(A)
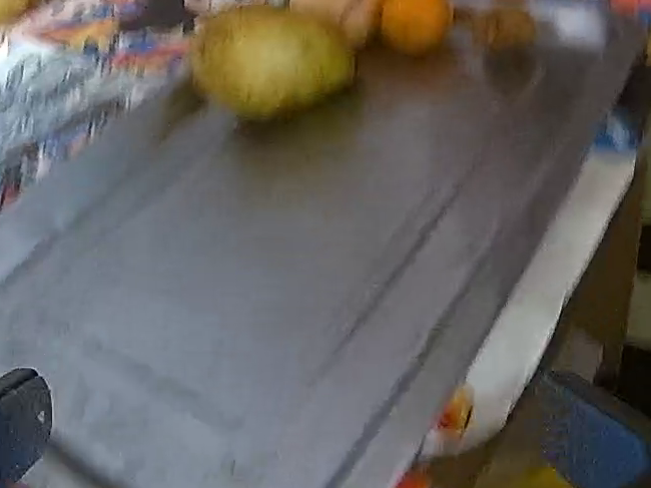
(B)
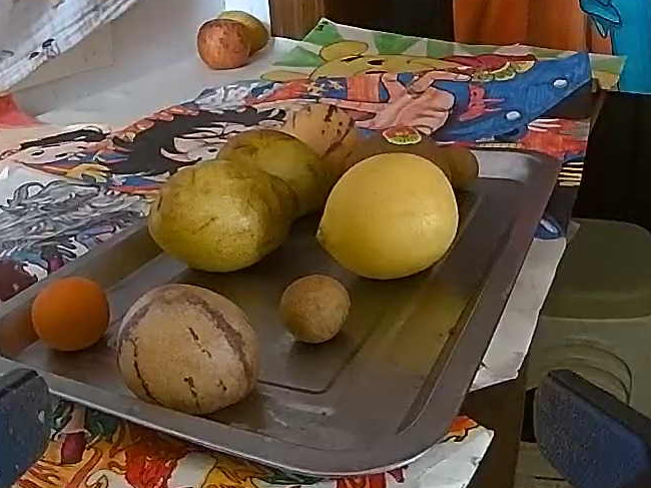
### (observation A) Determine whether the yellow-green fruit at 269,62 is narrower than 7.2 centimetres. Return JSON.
{"estimate": true}

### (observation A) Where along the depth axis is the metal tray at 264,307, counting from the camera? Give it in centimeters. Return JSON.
{"estimate_cm": 23.7}

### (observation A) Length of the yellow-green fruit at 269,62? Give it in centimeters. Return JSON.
{"estimate_cm": 7.3}

